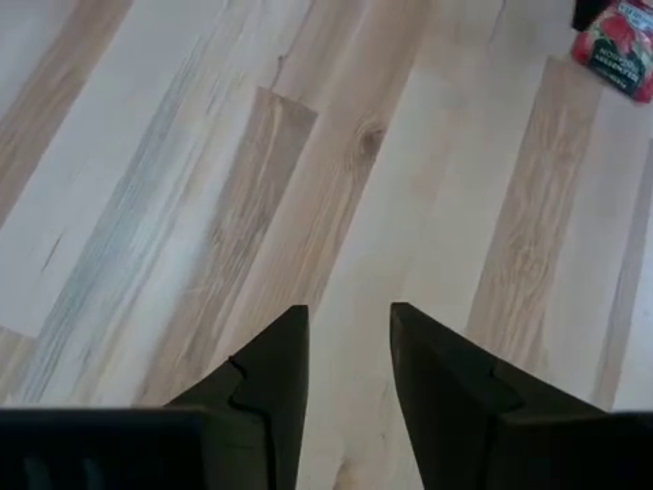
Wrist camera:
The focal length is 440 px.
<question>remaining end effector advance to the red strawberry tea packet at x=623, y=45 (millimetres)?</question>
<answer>244</answer>
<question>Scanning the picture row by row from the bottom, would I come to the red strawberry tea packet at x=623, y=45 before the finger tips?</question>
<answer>no</answer>
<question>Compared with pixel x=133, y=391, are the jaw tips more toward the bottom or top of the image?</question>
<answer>top</answer>
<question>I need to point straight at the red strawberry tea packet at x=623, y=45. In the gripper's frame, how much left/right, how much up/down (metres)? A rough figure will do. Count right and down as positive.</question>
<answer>+0.21, -0.09</answer>
